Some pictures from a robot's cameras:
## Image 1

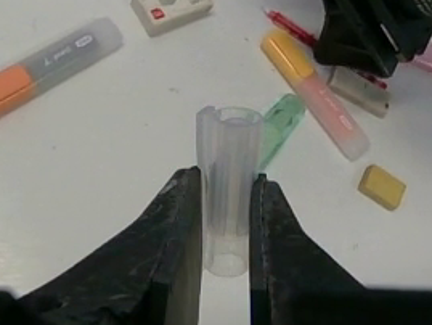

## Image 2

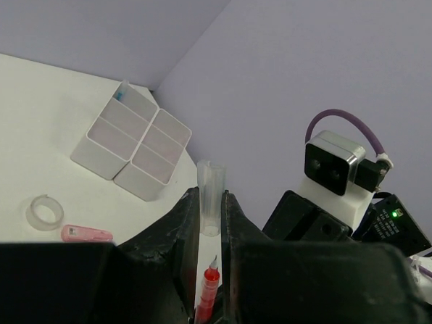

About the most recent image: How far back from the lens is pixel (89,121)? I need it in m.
0.666 metres
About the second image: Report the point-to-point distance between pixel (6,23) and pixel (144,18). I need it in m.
0.292 metres
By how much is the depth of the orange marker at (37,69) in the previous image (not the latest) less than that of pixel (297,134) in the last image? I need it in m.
0.336 metres
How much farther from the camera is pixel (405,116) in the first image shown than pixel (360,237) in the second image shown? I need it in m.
0.255 metres
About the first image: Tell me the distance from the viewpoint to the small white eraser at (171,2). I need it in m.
0.461 metres
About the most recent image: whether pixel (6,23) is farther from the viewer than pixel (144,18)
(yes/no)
No
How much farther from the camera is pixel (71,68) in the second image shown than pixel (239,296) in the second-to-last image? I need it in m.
0.301 metres
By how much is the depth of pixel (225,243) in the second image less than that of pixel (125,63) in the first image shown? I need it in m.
0.371 metres
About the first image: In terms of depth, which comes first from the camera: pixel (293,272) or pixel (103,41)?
Pixel (293,272)
